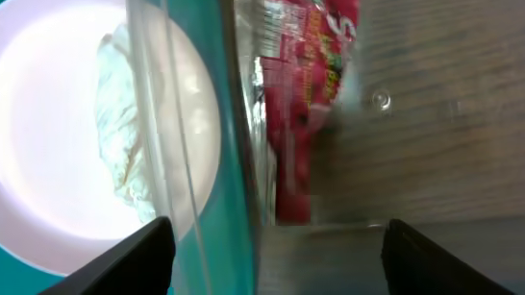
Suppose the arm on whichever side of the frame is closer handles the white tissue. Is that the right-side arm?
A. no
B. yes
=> A. no
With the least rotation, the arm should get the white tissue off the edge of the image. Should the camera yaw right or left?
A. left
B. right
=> B. right
